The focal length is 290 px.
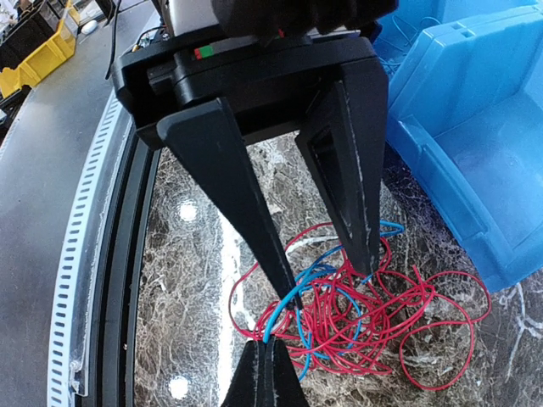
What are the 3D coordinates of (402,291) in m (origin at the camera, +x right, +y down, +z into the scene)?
(0.104, 0.065, 0.194)

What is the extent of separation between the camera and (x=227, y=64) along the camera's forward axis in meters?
0.081

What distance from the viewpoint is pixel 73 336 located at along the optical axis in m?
0.234

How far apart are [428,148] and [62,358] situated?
387 mm

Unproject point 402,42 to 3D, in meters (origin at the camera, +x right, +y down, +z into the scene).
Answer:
(0.176, -0.204, 0.300)

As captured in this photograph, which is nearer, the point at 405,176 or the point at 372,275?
the point at 372,275

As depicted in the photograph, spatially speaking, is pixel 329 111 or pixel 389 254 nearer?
pixel 329 111

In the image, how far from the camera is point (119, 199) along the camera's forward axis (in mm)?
297

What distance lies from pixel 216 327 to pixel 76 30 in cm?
88.0

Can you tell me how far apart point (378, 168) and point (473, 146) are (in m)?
0.205

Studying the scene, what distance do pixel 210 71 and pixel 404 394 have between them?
22.6 cm

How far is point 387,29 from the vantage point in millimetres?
293

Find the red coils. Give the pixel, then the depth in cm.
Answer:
(382,326), 18.6 cm

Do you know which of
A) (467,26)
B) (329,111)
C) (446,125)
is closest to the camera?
(329,111)

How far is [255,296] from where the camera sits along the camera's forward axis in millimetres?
219

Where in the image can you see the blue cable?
(288,297)

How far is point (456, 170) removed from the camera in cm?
16.5

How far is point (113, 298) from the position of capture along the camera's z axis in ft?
0.808

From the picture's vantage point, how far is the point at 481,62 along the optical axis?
0.167m
